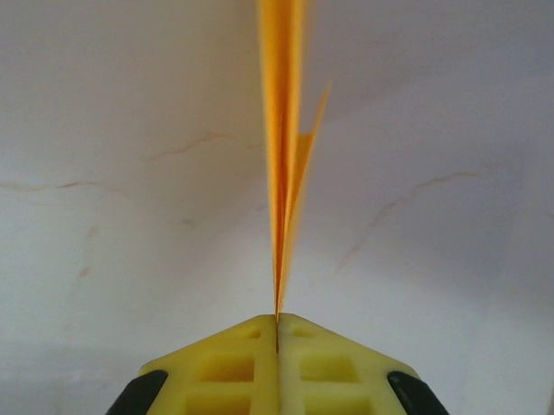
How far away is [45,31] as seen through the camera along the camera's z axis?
125mm

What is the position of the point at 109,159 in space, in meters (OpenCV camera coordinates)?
(-0.067, -0.019, 0.139)

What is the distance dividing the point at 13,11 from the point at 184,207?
91mm

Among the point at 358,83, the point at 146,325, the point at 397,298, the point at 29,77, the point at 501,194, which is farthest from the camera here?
the point at 501,194

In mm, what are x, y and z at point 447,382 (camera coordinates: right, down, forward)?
(130, 133, 268)

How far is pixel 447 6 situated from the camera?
0.750 ft

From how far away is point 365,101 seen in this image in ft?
0.661

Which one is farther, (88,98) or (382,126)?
(382,126)

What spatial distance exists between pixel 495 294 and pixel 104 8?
328 millimetres

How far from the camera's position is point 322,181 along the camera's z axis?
0.628 ft

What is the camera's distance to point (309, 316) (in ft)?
0.642

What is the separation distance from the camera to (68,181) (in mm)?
133

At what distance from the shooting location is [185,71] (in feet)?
0.493

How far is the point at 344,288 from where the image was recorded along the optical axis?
206mm

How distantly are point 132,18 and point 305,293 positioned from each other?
0.152 m

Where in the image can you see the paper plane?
(281, 127)

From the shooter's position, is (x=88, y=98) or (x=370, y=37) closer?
(x=88, y=98)

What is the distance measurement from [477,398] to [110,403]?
0.287 meters
